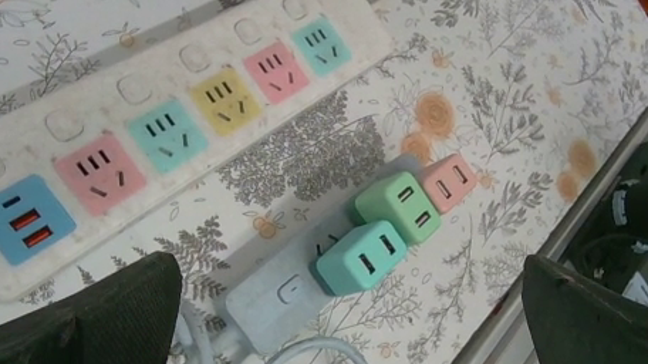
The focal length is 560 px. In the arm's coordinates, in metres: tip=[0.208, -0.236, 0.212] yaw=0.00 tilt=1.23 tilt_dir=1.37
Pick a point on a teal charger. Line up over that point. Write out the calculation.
Teal charger: at (363, 258)
Going straight down, the gripper lands at: (178, 320)
Offset right in the picture ≈ 0.082 m
Offset up in the picture ≈ 0.033 m
Picture right, in the arm's axes = (cos(yaw), sin(yaw)) = (cos(0.00), sin(0.00)) = (1.000, 0.000)
Picture up, in the arm's axes = (-sin(yaw), cos(yaw)) = (0.000, 1.000)
Move = offset right * picture right + offset up * picture up = 0.082 * (1.000, 0.000) + 0.033 * (0.000, 1.000) = (0.082, 0.033) m
Target = tip + move = (0.208, -0.236) + (0.082, 0.033) = (0.290, -0.203) m
Distance to move = sqrt(0.082^2 + 0.033^2) = 0.088 m
Already lined up (within 0.02 m)? 0.088 >= 0.02, so no
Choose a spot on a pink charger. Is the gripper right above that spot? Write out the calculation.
Pink charger: at (449, 179)
Going straight down, the gripper lands at: (178, 320)
Offset right in the picture ≈ 0.139 m
Offset up in the picture ≈ 0.086 m
Picture right, in the arm's axes = (cos(yaw), sin(yaw)) = (cos(0.00), sin(0.00)) = (1.000, 0.000)
Picture up, in the arm's axes = (-sin(yaw), cos(yaw)) = (0.000, 1.000)
Move = offset right * picture right + offset up * picture up = 0.139 * (1.000, 0.000) + 0.086 * (0.000, 1.000) = (0.139, 0.086) m
Target = tip + move = (0.208, -0.236) + (0.139, 0.086) = (0.347, -0.150) m
Distance to move = sqrt(0.139^2 + 0.086^2) = 0.163 m
Lined up (within 0.02 m)? 0.163 >= 0.02, so no
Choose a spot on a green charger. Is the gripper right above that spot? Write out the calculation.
Green charger: at (395, 209)
Going straight down, the gripper lands at: (178, 320)
Offset right in the picture ≈ 0.099 m
Offset up in the picture ≈ 0.061 m
Picture right, in the arm's axes = (cos(yaw), sin(yaw)) = (cos(0.00), sin(0.00)) = (1.000, 0.000)
Picture up, in the arm's axes = (-sin(yaw), cos(yaw)) = (0.000, 1.000)
Move = offset right * picture right + offset up * picture up = 0.099 * (1.000, 0.000) + 0.061 * (0.000, 1.000) = (0.099, 0.061) m
Target = tip + move = (0.208, -0.236) + (0.099, 0.061) = (0.307, -0.175) m
Distance to move = sqrt(0.099^2 + 0.061^2) = 0.116 m
Lined up (within 0.02 m)? 0.116 >= 0.02, so no
